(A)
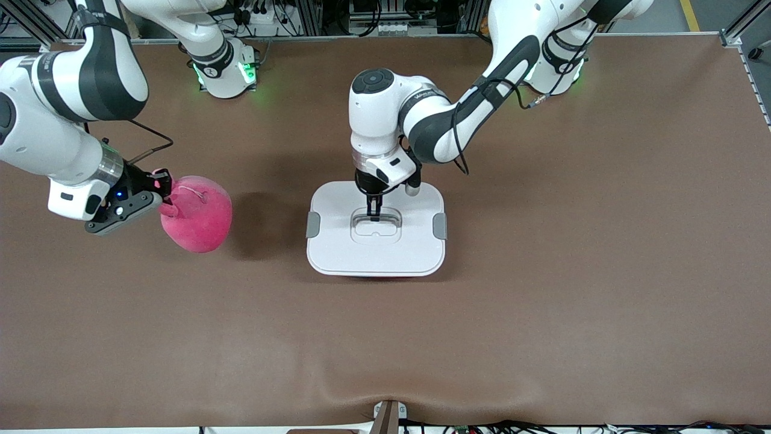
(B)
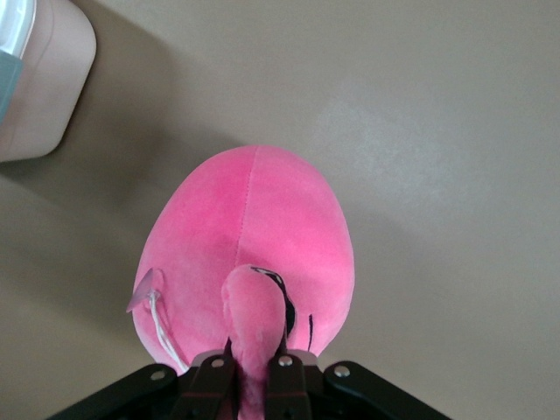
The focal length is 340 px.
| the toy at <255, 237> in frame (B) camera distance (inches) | 7 |
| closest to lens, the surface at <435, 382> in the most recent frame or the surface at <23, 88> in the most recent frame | surface at <23, 88> in the most recent frame |
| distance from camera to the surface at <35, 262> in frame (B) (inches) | 19 |
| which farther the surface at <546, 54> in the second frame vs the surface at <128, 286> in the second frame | surface at <128, 286> in the second frame |
